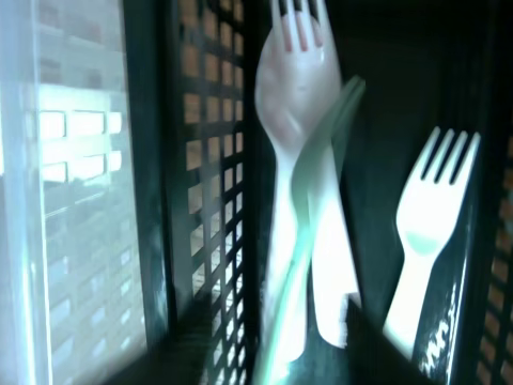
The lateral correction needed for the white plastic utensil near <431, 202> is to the right.
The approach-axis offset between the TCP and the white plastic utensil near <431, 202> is 6.6 cm.
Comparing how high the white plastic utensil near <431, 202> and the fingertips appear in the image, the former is higher.
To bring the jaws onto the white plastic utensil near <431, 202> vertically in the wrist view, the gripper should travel 0.3 cm up.
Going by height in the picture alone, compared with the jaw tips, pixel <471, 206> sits higher.
